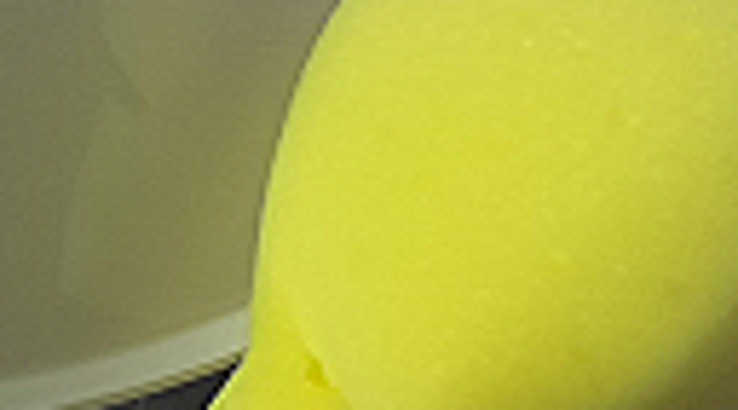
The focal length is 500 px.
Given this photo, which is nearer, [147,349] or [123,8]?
[123,8]

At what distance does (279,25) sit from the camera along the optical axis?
0.578 ft

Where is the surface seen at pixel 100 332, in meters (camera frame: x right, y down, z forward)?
(-0.105, 0.050, 0.189)

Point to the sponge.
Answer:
(544, 222)

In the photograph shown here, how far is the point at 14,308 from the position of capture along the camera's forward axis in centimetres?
16.9

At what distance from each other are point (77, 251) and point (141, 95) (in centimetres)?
6.1

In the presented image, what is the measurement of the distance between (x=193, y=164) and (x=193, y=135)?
1.1 cm

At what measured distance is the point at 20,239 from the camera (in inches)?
6.43

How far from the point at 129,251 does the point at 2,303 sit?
45 millimetres

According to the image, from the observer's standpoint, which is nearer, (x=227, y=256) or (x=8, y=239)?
(x=8, y=239)

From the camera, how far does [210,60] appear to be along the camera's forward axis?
0.560ft

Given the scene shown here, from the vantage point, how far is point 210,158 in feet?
0.612

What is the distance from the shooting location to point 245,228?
0.206 metres

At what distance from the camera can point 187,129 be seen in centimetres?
17.8

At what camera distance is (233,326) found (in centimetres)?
21.7

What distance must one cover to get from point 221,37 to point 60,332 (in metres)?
0.124

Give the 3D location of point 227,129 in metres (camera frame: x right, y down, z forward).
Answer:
(-0.052, -0.028, 0.185)
